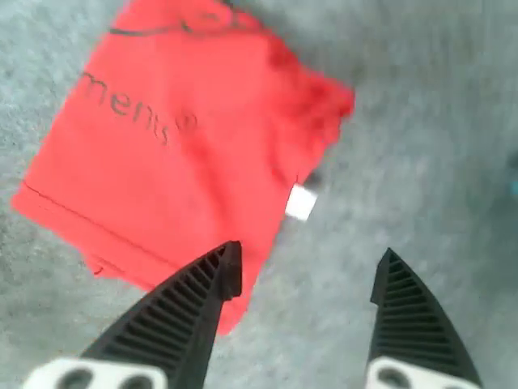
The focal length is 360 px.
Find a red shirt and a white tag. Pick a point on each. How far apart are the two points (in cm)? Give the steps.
Red shirt: at (189, 126), depth ≈ 22.0 cm
White tag: at (303, 198), depth ≈ 22.2 cm
Offset in the image plane ≈ 8.1 cm
Depth offset = 22.2 - 22.0 = 0.2 cm
Straight-line distance = √(offset in the image plane² + depth offset²) = √(8.1² + 0.2²) = 8.1 cm
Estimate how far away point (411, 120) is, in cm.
20.8
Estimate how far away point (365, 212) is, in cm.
22.0
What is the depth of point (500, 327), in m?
0.225
